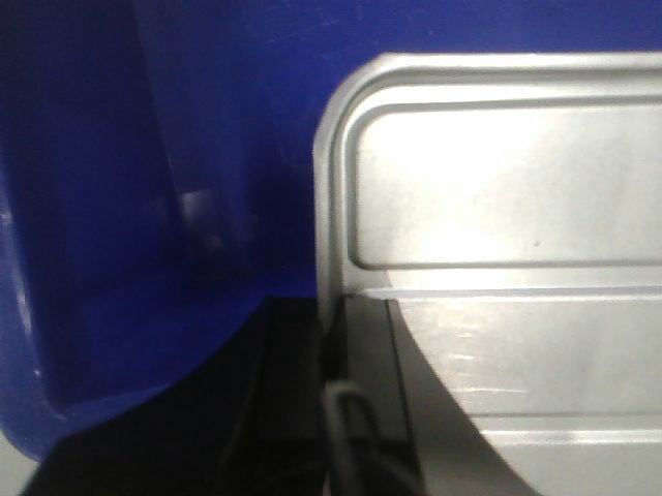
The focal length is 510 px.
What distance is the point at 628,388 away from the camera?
131 millimetres

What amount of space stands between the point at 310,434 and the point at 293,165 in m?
0.251

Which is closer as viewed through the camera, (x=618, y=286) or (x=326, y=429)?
(x=326, y=429)

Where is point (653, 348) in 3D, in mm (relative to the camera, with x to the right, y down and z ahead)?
(84, 31, 129)

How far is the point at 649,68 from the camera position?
0.355 ft

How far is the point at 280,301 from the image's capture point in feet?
0.364

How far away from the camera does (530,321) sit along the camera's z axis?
0.131 metres

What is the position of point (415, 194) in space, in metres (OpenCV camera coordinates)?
(0.022, -0.007, 0.117)

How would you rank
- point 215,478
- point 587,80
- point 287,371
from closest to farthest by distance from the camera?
point 215,478 → point 287,371 → point 587,80

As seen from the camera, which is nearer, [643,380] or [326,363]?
[326,363]

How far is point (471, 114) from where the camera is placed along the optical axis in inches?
4.48

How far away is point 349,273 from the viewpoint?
0.117 metres

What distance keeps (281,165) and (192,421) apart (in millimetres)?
258

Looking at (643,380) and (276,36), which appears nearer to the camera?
(643,380)

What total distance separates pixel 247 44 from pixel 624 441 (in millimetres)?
275

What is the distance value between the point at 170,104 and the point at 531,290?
25.3cm

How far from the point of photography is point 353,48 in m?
0.311

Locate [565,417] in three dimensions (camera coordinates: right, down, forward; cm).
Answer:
(6.4, 5.0, 13.3)

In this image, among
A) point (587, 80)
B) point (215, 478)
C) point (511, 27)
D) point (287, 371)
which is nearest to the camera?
point (215, 478)

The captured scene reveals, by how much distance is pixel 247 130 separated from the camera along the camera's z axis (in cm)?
31.6

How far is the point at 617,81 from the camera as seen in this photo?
0.111 m

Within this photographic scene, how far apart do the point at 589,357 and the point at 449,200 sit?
56 mm
